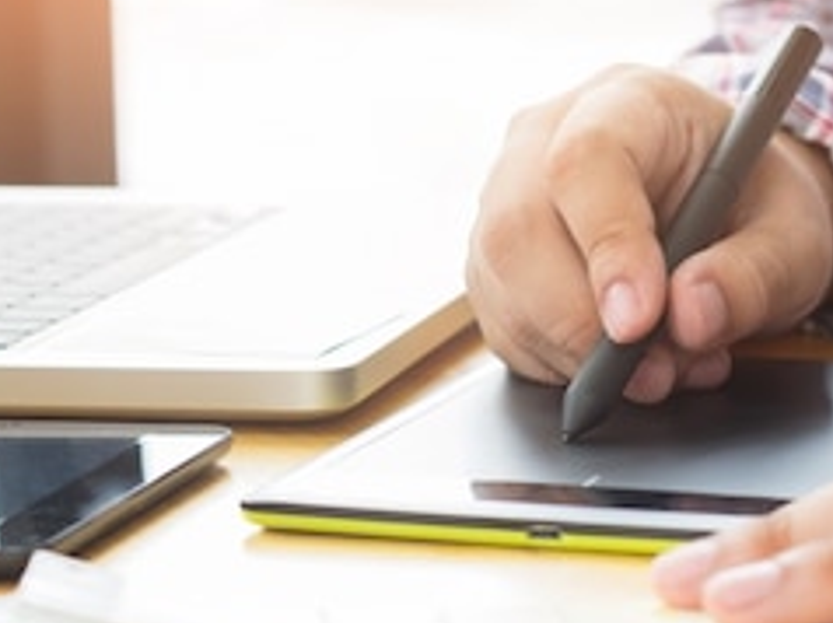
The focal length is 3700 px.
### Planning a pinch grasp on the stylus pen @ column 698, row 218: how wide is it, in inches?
It's about 0.5 in across.

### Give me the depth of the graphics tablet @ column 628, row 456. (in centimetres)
It's 84.2 cm away.

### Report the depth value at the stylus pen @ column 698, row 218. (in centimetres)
Somewhere near 92.5 cm.

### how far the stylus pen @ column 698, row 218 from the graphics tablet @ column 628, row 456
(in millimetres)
Roughly 104 mm.

